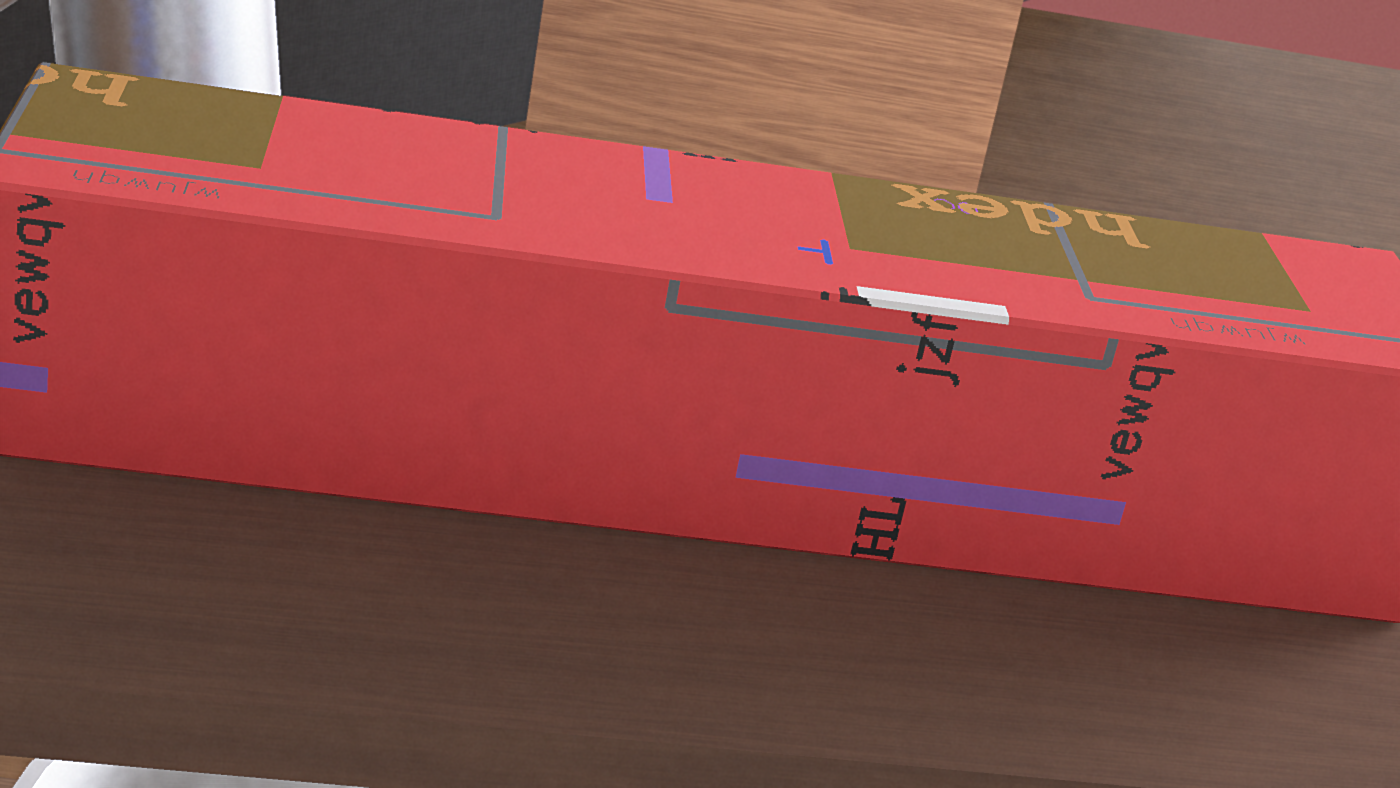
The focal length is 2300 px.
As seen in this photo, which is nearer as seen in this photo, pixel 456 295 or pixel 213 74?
pixel 456 295

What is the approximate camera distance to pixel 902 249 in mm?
325

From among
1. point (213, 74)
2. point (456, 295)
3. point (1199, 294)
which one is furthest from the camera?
point (213, 74)

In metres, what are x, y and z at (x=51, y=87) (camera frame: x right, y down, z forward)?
(-0.091, -0.043, 0.324)

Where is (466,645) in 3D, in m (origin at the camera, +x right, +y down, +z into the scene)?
(-0.030, 0.032, 0.294)

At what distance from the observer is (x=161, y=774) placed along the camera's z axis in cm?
41.9

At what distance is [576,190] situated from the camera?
324 millimetres

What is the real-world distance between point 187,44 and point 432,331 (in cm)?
34.2

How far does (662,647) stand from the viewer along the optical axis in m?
0.301

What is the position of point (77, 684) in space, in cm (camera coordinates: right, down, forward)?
(-7.4, 3.4, 27.3)

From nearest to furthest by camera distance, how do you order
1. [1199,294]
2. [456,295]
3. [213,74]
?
[456,295] → [1199,294] → [213,74]

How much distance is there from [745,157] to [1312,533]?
1628 millimetres

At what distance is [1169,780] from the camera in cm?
29.4

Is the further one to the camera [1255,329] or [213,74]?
[213,74]

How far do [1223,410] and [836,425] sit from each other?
54 millimetres

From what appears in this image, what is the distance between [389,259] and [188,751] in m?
0.069

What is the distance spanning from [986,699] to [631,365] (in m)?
0.065

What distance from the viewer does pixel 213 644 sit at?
28.5 centimetres

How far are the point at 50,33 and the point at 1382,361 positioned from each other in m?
3.082

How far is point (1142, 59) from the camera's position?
493.4 cm

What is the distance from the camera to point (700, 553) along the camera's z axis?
1.059 feet

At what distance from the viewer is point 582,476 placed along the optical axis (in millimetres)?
319
